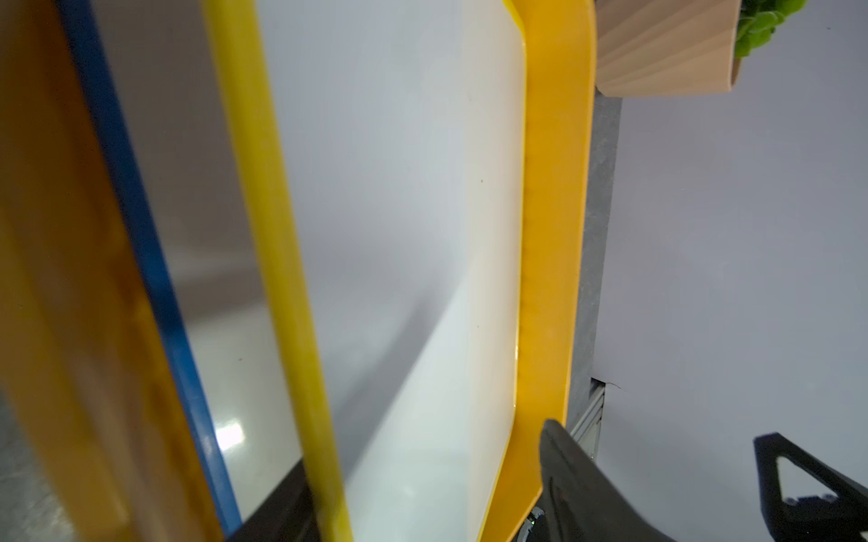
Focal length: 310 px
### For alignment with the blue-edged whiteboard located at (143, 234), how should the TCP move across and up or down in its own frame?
Left by 109 millimeters / up by 47 millimeters.

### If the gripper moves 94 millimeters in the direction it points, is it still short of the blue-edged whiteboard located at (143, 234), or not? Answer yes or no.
No.

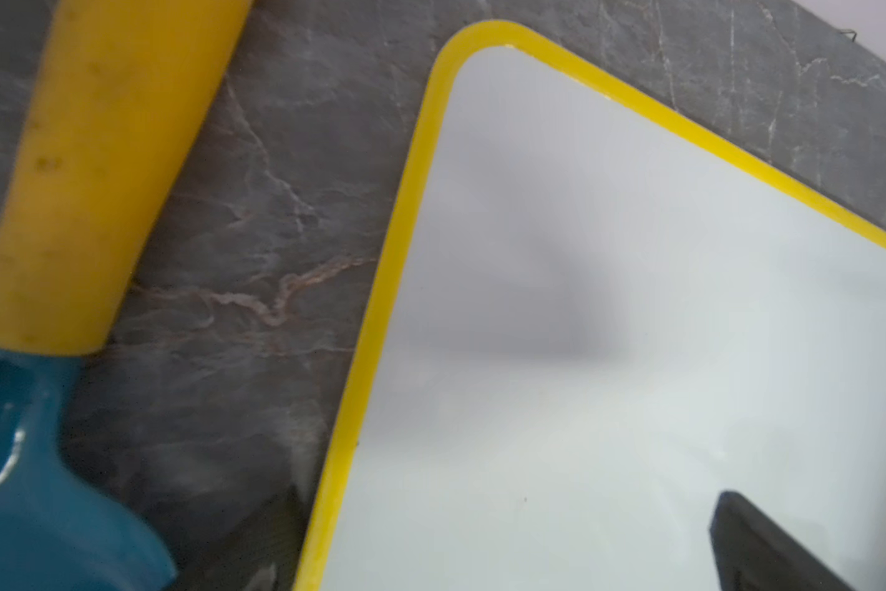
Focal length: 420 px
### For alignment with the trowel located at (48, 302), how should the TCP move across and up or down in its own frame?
Left by 75 millimeters / up by 53 millimeters.

